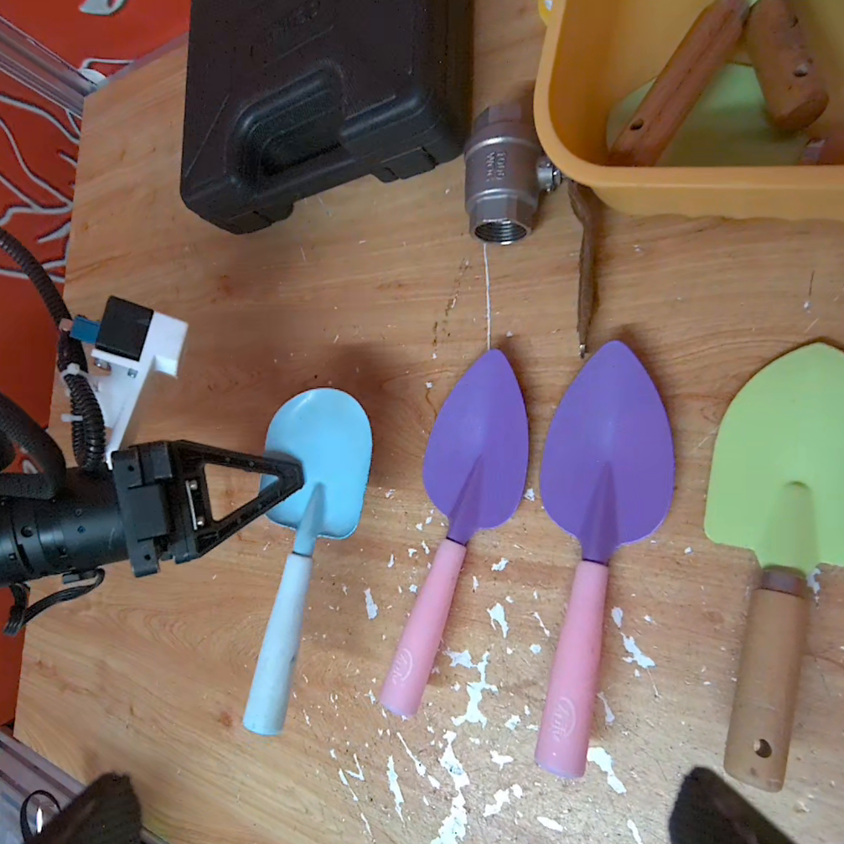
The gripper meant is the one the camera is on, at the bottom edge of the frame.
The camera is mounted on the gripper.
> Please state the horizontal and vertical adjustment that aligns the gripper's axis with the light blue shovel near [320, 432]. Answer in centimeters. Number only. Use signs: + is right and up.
[-5.9, -5.0]
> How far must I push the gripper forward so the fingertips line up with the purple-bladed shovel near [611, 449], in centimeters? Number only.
22.5
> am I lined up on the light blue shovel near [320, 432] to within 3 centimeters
no
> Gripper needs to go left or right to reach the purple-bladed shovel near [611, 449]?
right
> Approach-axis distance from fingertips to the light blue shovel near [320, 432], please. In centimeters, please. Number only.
28.1
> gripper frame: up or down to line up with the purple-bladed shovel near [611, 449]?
down
